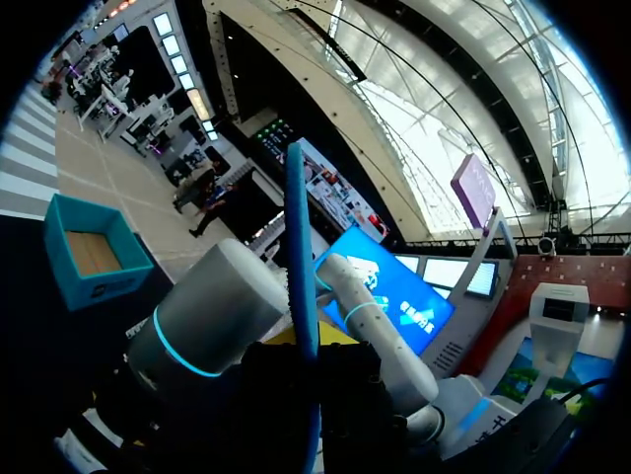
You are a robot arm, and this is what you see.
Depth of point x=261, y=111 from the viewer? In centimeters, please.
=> 711.8 centimeters from the camera.
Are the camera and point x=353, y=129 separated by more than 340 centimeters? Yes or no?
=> yes
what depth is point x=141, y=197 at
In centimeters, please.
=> Looks like 289.8 centimeters.
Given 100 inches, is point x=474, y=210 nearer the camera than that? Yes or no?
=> yes
